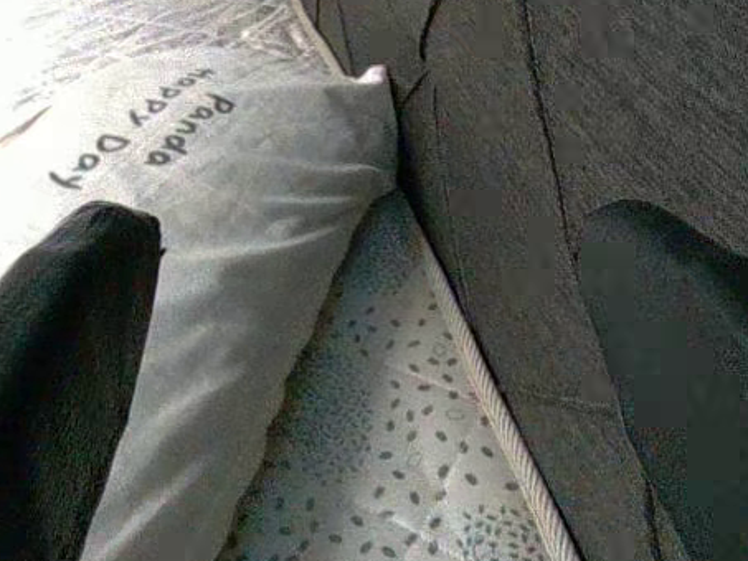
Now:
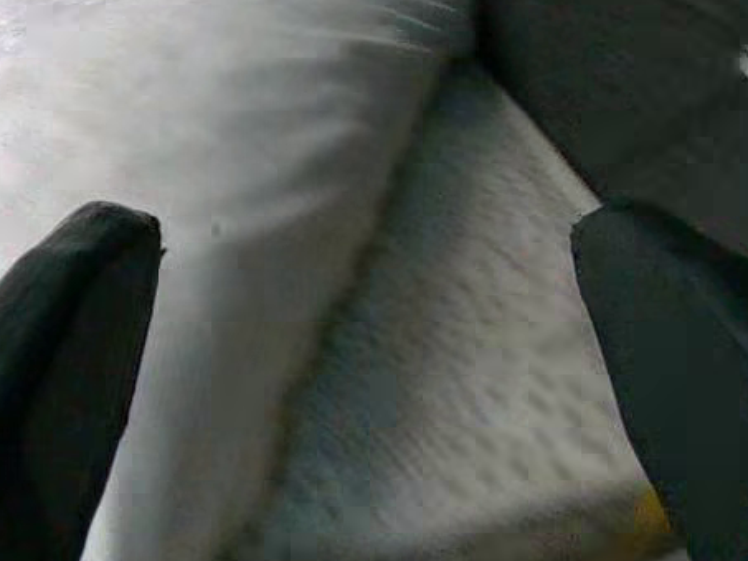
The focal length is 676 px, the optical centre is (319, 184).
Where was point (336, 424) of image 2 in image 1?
out of view
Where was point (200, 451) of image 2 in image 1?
out of view
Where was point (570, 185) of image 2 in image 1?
[481, 369]
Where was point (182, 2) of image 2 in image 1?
[53, 212]
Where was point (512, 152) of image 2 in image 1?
[426, 320]
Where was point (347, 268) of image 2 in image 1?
[217, 546]
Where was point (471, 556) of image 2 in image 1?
out of view
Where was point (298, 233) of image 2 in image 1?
[148, 550]
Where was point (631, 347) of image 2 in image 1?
on the gripper
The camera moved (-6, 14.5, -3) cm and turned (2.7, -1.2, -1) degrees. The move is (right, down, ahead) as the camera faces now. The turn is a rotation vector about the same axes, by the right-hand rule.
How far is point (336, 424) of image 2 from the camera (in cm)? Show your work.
Match in image 1: out of view, so can't triangulate
Depth by eye: about 34.6 cm
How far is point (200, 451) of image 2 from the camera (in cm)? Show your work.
Match in image 1: out of view, so can't triangulate
Depth by eye: about 24.1 cm
